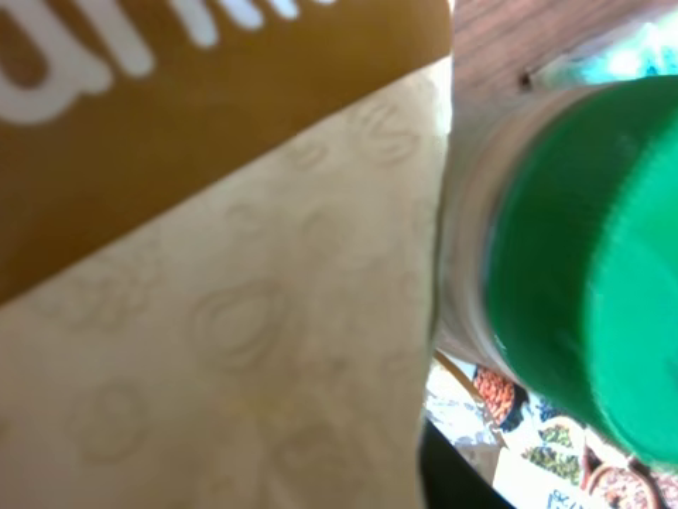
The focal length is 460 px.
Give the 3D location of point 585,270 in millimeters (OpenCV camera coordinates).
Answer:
(34, 2, 66)

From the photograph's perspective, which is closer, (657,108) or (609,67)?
(657,108)

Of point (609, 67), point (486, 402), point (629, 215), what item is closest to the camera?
point (629, 215)

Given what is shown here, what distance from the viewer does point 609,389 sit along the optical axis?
0.232 ft

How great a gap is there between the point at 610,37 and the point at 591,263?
0.128m

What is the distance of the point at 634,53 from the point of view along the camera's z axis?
13.0 cm

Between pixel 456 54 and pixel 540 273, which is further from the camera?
pixel 456 54

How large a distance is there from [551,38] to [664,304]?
4.46 inches

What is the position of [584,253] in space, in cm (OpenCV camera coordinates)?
(3.3, 0.0, 6.6)

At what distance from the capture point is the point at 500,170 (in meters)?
0.081

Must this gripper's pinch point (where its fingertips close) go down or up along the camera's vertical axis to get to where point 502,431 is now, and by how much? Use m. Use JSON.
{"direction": "down", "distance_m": 0.024}

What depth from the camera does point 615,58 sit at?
129 mm

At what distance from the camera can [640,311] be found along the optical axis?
0.069m

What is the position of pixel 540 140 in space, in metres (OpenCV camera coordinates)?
(0.032, -0.018, 0.077)

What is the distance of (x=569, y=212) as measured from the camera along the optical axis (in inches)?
2.66

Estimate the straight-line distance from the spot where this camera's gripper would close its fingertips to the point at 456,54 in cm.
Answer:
11.6

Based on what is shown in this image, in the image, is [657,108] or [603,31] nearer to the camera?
[657,108]

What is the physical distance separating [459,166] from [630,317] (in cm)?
4.0

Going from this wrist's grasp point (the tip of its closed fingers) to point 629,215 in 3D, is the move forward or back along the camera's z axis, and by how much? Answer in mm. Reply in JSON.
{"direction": "back", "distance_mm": 30}

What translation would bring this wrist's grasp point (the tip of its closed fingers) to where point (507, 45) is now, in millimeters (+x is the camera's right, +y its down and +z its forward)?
(62, -99, 53)

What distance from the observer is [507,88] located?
5.92 inches

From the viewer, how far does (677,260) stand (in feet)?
0.226

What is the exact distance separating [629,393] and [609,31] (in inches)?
5.29

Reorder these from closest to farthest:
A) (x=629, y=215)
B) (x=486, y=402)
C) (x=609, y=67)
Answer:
(x=629, y=215) → (x=609, y=67) → (x=486, y=402)

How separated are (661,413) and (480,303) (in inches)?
1.22

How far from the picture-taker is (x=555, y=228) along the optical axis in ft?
0.225
